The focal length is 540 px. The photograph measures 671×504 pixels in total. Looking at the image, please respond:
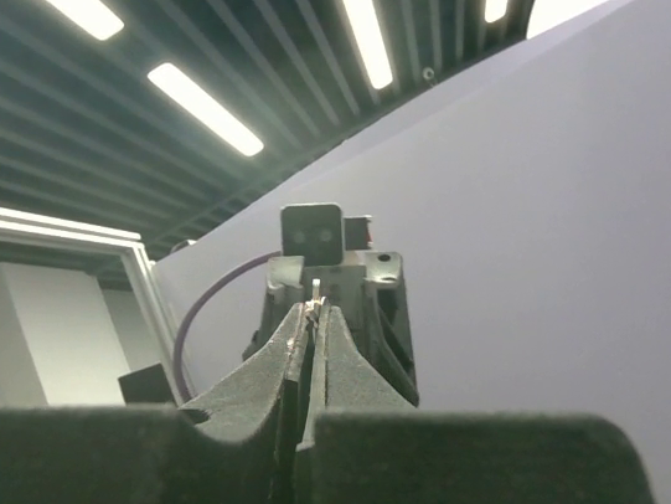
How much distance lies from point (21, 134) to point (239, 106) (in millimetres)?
1066

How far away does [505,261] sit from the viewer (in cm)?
79.0

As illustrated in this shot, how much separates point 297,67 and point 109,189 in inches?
52.66

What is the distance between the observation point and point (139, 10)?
212.3 centimetres

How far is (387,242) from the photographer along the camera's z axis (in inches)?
33.28

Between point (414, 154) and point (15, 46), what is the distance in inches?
74.46

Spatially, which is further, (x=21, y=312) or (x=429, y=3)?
(x=21, y=312)

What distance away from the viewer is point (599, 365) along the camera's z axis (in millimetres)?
737

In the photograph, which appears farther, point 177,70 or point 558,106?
point 177,70

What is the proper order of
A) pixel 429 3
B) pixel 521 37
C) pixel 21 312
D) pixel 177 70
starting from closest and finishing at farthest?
pixel 177 70, pixel 429 3, pixel 21 312, pixel 521 37

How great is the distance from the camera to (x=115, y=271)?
4.047 metres

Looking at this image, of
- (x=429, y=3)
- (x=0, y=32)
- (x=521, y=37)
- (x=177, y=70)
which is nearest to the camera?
(x=0, y=32)

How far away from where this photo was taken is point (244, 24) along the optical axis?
2.380m

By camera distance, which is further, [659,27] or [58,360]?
[58,360]

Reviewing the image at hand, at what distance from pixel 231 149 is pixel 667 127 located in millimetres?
2872

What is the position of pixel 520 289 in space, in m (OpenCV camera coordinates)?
(0.268, 0.055, 0.779)

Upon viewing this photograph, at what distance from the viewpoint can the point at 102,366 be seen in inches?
139.68

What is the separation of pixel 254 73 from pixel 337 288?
103.84 inches

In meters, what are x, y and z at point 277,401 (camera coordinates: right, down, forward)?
(-0.009, 0.022, 0.081)

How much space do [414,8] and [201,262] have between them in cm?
228.0

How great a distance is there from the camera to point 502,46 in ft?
11.452

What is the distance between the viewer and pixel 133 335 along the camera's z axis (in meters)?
4.009

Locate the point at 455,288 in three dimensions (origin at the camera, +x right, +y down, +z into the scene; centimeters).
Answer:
(18.0, 5.5, 80.6)
